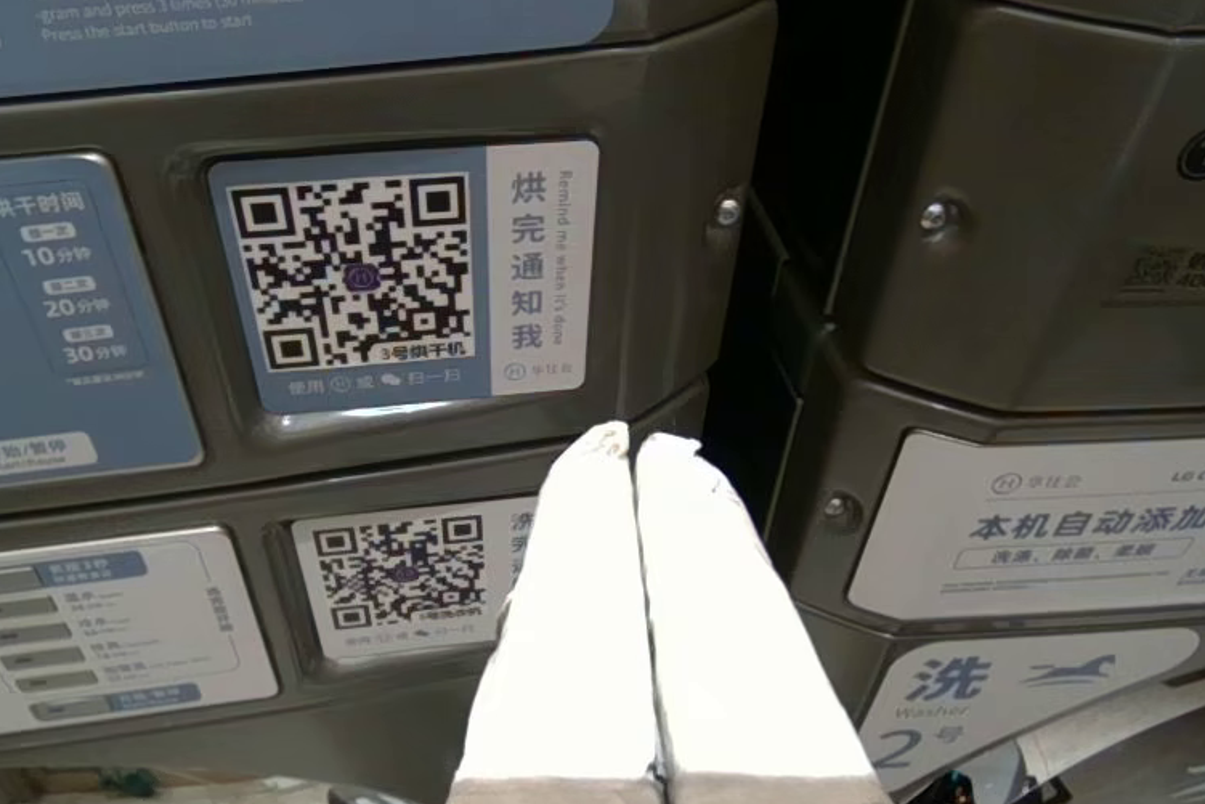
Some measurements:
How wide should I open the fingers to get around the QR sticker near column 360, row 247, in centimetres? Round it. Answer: Looks like 6 cm.
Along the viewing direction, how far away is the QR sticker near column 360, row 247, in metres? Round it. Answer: Estimated at 0.28 m.
